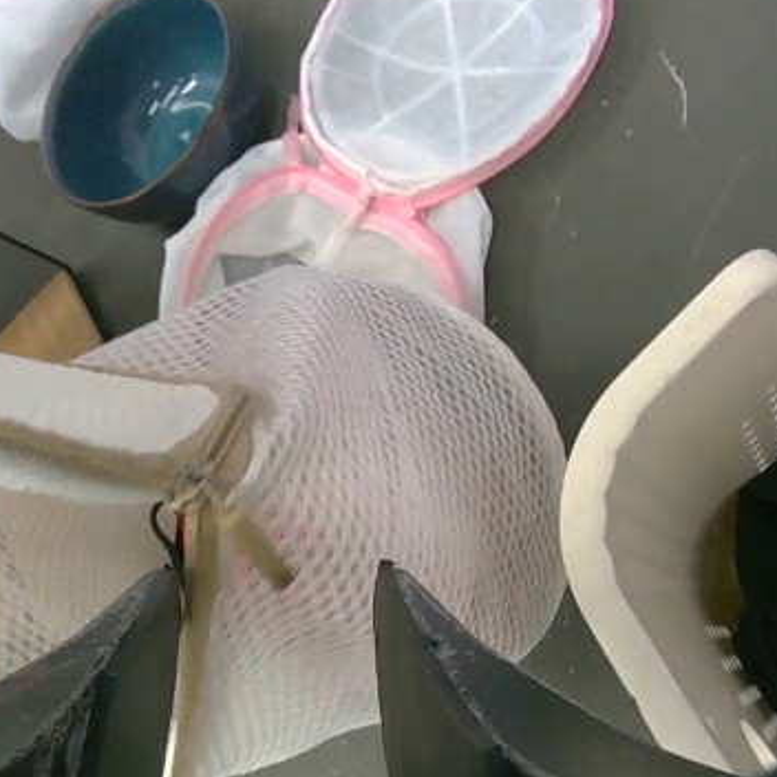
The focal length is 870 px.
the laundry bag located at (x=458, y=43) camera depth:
18 inches
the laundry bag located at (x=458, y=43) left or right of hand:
Right
